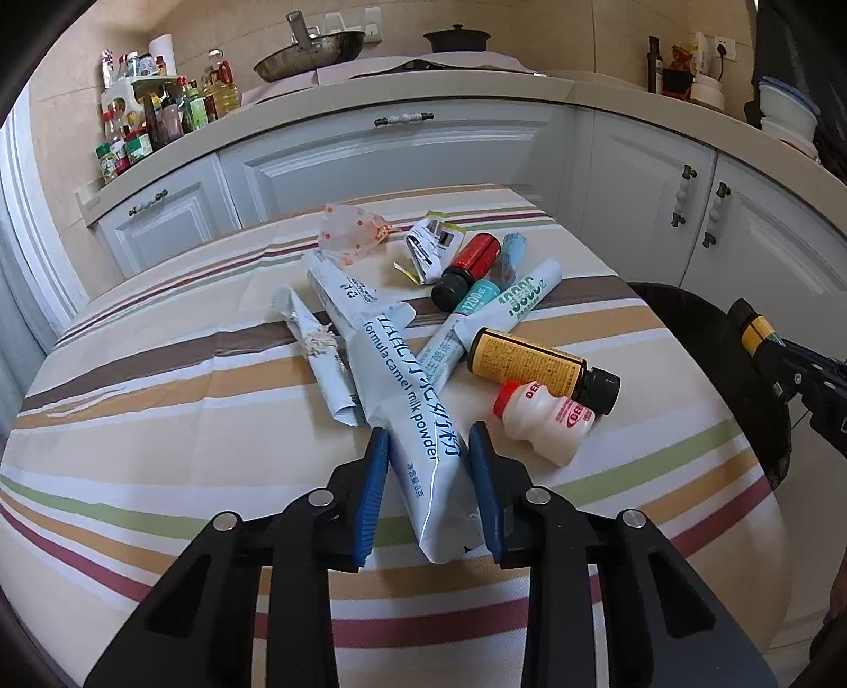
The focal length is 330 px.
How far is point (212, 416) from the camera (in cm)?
15.1
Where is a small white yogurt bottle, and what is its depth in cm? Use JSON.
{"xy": [539, 417], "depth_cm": 11.9}
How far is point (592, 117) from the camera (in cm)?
50.8
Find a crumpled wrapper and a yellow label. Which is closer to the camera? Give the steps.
Crumpled wrapper: pixel (317, 349), depth ~ 16.5 cm
Yellow label: pixel (535, 364), depth ~ 13.5 cm
Depths: 13.5 < 16.5
Answer: yellow label
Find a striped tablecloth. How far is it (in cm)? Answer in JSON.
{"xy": [158, 381], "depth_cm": 17.4}
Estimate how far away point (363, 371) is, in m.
0.139
